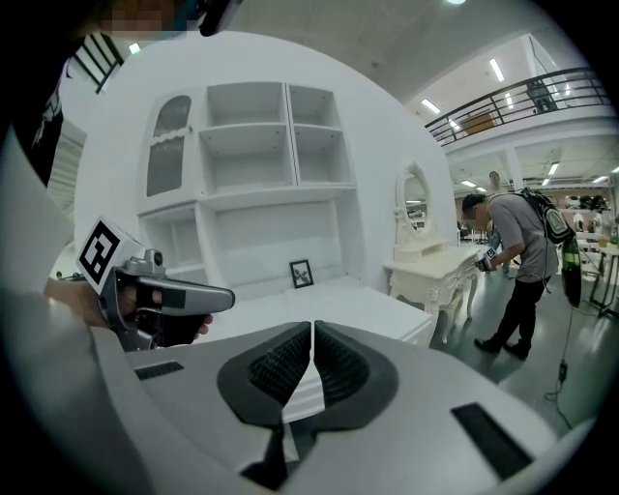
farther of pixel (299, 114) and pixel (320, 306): pixel (299, 114)
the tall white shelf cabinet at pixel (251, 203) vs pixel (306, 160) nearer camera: the tall white shelf cabinet at pixel (251, 203)
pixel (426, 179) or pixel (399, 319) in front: pixel (399, 319)
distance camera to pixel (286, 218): 86.0 centimeters
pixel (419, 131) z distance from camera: 128.5 centimeters
